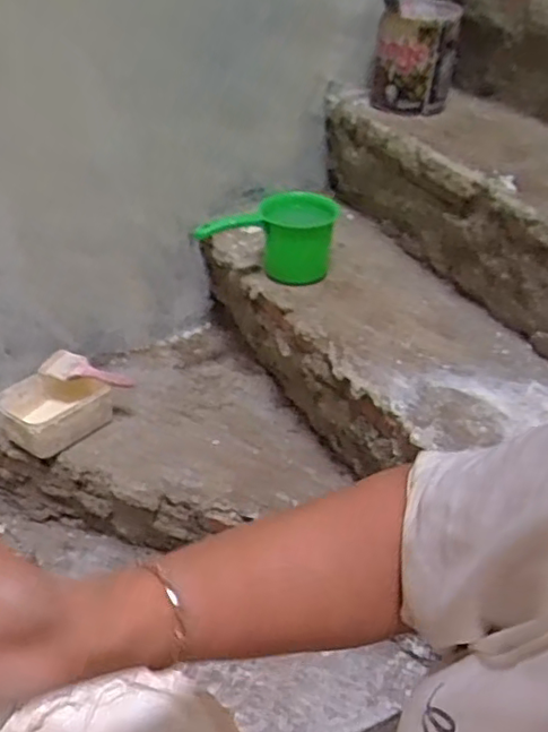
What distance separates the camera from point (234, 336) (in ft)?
4.70

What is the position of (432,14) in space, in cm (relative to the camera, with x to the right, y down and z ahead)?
(26.3, -57.7, 124.3)

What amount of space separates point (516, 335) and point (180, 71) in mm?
683

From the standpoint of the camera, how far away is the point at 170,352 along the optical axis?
4.725 feet

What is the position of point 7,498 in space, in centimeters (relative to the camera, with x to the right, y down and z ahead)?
(-50.9, 25.3, 129.0)

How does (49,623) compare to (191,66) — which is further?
(191,66)

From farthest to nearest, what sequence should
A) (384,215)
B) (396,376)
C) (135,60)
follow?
1. (384,215)
2. (135,60)
3. (396,376)

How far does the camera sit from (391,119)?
4.088 ft

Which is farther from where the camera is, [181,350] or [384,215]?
[181,350]

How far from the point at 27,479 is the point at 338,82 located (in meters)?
0.92

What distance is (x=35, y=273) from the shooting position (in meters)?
1.27

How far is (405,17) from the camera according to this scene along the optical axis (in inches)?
48.29

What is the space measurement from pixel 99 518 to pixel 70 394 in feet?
0.76

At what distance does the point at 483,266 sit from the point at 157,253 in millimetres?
615

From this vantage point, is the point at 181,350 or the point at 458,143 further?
the point at 181,350

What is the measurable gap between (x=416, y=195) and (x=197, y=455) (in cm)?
57.5

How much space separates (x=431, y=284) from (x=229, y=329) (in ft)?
1.42

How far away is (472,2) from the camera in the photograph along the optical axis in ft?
4.11

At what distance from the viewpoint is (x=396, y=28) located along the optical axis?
3.974ft

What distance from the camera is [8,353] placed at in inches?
51.09

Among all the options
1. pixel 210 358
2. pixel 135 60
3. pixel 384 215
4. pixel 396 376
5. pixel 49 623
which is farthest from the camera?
pixel 210 358

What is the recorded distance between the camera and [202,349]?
143.7 centimetres

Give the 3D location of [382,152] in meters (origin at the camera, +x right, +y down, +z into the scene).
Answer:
(0.180, -0.349, 1.210)
